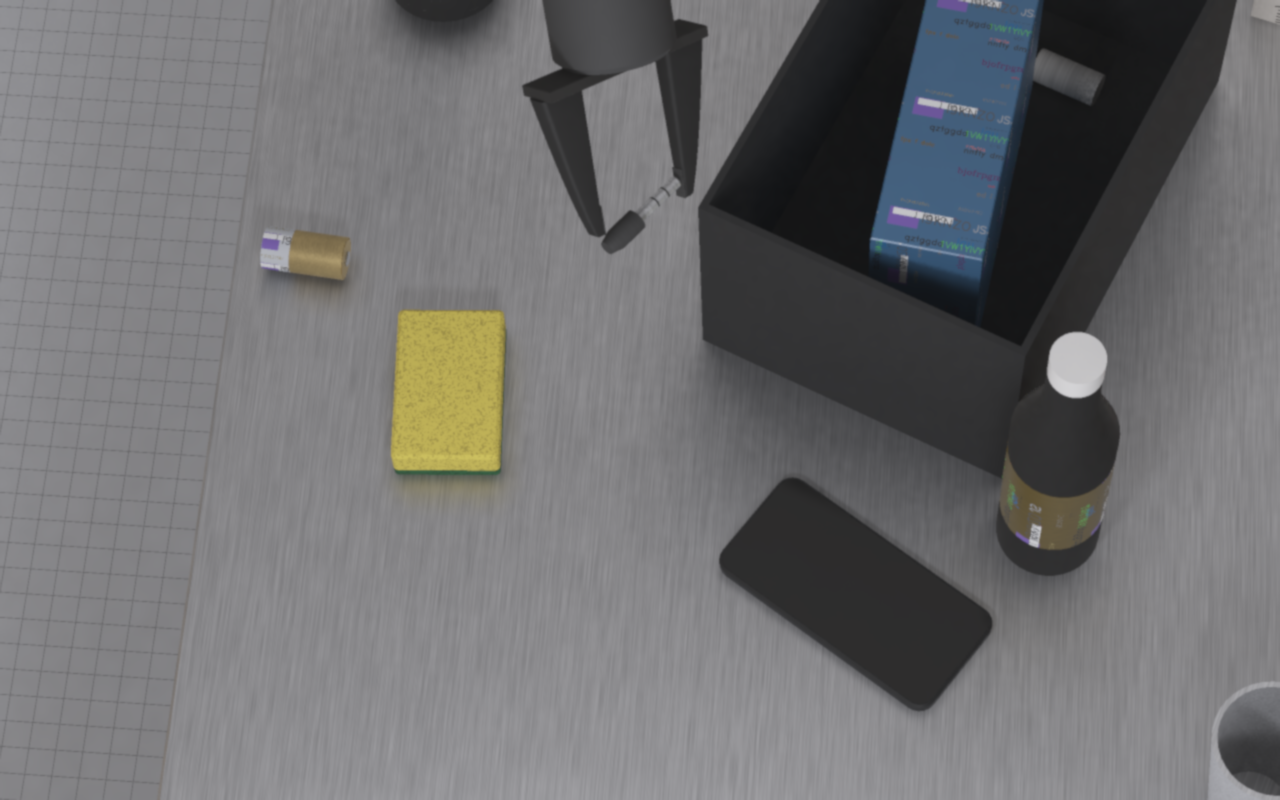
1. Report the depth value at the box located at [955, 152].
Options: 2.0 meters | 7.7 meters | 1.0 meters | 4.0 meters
2.0 meters
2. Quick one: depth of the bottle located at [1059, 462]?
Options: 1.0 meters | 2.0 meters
2.0 meters
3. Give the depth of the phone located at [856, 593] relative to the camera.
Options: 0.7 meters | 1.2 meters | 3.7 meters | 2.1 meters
2.1 meters
